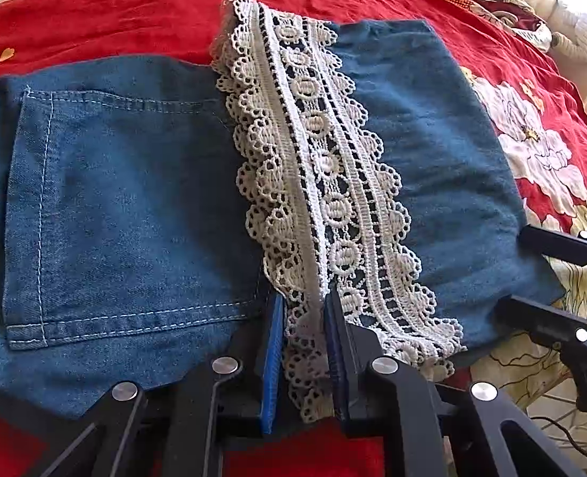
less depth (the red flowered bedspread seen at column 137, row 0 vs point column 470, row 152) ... point column 470, row 152
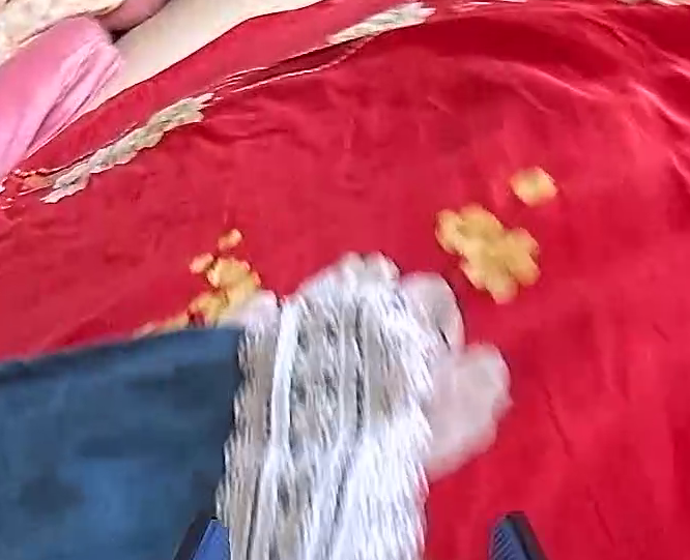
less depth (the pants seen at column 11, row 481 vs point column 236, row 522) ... point column 236, row 522
